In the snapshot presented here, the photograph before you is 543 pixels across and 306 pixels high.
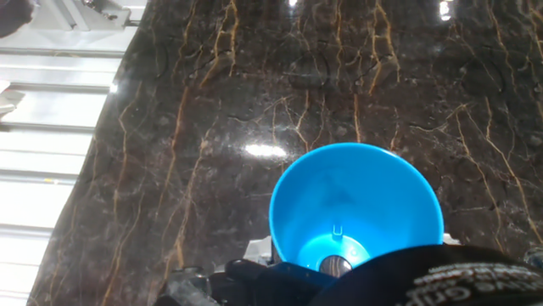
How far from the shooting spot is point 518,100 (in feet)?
1.040

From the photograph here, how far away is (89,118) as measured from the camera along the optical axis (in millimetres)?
325

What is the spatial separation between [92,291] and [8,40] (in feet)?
0.925

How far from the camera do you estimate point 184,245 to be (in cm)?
26.2

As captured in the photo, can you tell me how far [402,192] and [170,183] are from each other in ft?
0.559

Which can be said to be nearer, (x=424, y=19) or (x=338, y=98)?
(x=338, y=98)

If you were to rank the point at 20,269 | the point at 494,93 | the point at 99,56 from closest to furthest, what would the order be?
the point at 20,269
the point at 494,93
the point at 99,56

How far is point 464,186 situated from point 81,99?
320mm

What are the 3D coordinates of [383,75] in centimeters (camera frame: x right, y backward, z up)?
(9.3, -33.7, 7.0)

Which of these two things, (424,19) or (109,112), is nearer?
(109,112)

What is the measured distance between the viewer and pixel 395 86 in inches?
12.95

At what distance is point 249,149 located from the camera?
301mm

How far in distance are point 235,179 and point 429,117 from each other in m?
0.163

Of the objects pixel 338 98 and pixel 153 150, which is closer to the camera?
pixel 153 150

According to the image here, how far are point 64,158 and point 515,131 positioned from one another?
354 mm

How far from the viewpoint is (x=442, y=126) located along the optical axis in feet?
1.003

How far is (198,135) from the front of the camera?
31.0cm

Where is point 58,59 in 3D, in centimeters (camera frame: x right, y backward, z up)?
(-20.6, -36.5, 9.1)

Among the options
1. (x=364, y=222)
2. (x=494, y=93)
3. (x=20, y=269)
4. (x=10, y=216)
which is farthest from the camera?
(x=494, y=93)

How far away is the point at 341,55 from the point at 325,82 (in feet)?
0.115

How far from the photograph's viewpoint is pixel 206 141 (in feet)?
1.005

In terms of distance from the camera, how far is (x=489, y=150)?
292mm

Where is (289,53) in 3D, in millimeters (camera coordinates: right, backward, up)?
(12, -354, 94)
